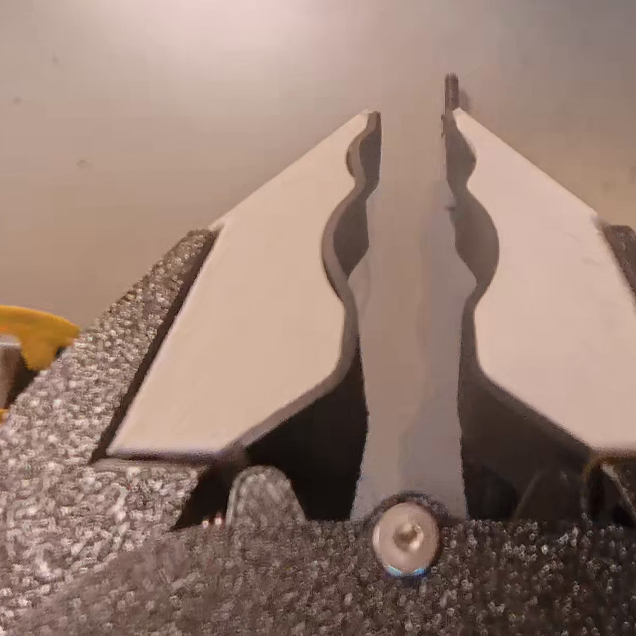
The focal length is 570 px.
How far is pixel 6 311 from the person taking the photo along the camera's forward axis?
0.410 ft

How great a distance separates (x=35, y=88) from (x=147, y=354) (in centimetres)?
18.5

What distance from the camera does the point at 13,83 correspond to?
0.224 m

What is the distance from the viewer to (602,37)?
163mm

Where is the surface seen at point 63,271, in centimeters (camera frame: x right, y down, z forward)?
(-8.0, -1.9, 20.7)

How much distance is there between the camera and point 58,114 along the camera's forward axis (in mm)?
217

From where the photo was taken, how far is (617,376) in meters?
0.070

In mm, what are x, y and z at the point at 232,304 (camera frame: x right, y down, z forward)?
(-11, -3, 87)

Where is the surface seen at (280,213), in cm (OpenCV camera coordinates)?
(-0.6, -1.9, 10.0)

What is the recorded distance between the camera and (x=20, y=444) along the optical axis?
0.248ft

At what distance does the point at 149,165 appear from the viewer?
20.4cm

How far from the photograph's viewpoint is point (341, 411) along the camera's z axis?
0.080 m

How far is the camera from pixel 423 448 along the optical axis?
169mm
